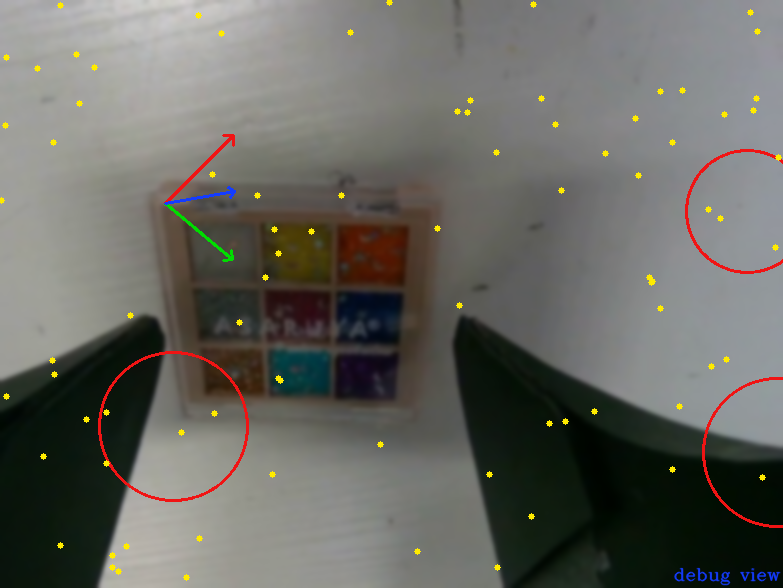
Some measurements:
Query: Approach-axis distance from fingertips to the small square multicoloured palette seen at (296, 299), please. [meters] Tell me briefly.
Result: Around 0.006 m to go.
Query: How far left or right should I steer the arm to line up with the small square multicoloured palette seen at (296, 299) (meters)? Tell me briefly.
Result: About 0.003 m left, I think.
